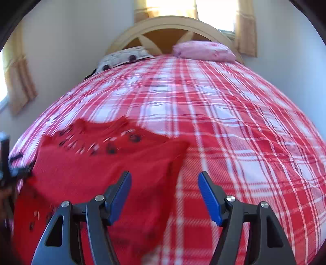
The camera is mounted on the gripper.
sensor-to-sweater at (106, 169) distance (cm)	17.4
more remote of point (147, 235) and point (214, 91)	point (214, 91)
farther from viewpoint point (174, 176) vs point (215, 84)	point (215, 84)
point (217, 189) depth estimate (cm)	8.2
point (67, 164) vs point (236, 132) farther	point (236, 132)
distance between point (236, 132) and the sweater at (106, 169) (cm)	24.7
